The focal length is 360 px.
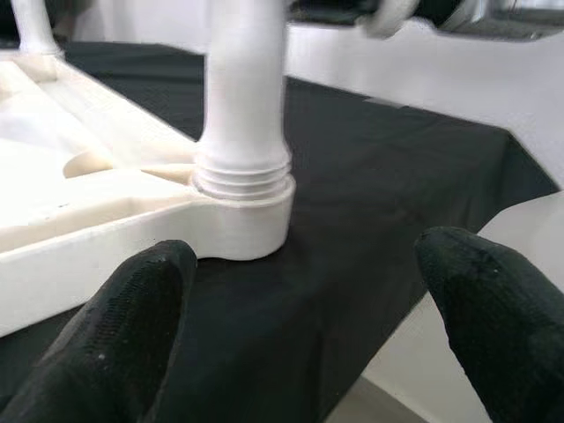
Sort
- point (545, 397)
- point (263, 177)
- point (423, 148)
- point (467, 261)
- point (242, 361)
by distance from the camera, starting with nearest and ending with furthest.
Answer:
point (545, 397) < point (467, 261) < point (242, 361) < point (263, 177) < point (423, 148)

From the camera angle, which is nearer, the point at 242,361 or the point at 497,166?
the point at 242,361

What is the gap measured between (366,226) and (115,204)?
0.511 ft

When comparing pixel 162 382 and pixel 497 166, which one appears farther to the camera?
pixel 497 166

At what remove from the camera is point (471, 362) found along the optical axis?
7.6cm

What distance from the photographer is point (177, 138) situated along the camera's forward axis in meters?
0.242

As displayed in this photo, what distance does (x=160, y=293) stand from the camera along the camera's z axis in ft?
0.250

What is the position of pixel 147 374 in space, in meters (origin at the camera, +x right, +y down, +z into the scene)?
(-0.026, 0.031, 0.068)

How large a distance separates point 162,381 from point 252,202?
4.56 inches

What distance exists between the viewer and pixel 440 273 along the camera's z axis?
0.285 feet

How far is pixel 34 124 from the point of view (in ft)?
0.966

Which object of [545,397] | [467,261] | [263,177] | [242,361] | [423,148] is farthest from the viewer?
[423,148]

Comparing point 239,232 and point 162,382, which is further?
point 239,232

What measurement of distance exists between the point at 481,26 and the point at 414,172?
0.174 meters

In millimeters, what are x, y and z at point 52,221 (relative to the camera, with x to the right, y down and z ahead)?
(-108, 5, 165)

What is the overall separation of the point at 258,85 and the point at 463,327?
0.133 m

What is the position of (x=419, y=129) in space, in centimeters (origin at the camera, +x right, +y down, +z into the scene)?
(17.0, -10.4, 46.2)

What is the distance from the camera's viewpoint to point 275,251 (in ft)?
0.684

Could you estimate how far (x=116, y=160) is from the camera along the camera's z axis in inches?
9.52

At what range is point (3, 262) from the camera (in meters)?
0.130

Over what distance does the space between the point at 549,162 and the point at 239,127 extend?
19.80 inches

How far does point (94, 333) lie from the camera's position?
0.199 feet

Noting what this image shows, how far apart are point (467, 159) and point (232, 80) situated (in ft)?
1.038
